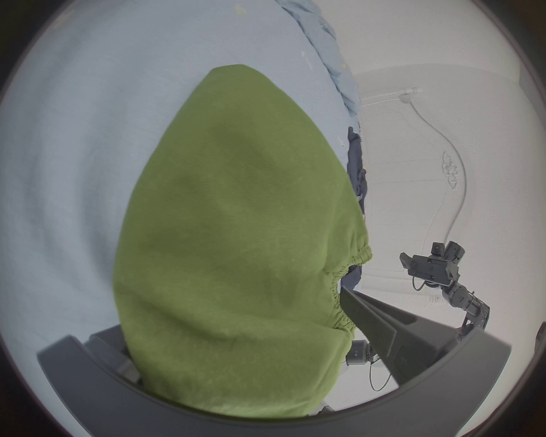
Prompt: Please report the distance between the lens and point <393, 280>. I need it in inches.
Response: about 24.0 in

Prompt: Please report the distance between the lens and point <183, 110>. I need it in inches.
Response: about 2.7 in

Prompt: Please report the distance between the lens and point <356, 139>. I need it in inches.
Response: about 18.7 in

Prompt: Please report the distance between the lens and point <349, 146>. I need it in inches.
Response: about 18.7 in

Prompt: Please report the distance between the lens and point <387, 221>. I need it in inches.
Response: about 27.1 in

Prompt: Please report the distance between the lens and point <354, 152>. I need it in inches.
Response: about 19.2 in

